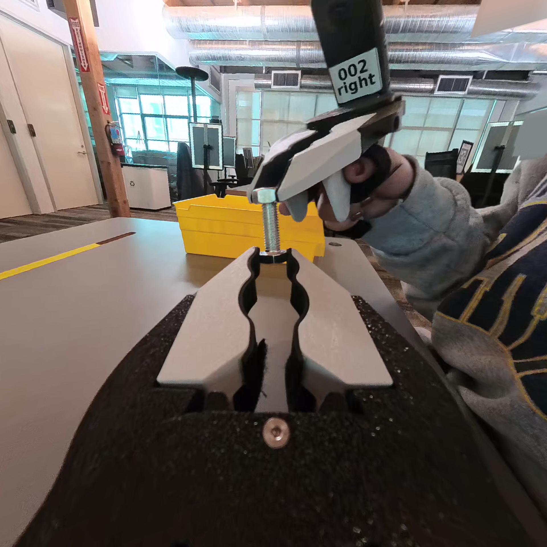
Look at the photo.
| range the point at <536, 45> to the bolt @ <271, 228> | 6.39 metres |
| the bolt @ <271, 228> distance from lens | 0.13 metres |
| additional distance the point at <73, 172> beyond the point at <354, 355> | 3.79 metres |
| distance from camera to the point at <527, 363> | 0.16 metres |
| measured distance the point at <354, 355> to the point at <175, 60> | 5.79 metres |
